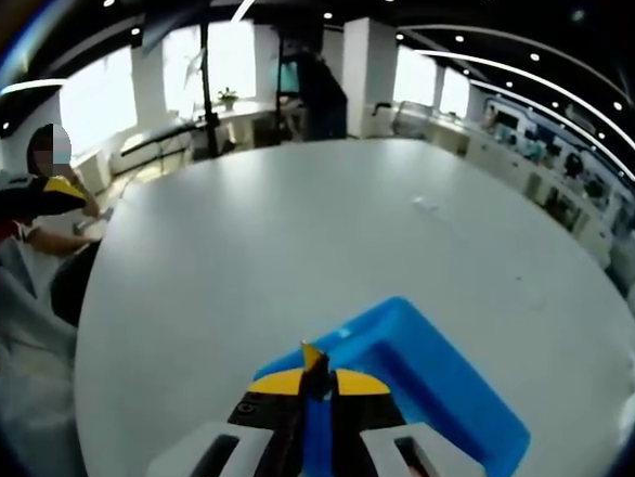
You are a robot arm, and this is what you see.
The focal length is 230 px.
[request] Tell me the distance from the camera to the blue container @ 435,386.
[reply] 136 millimetres
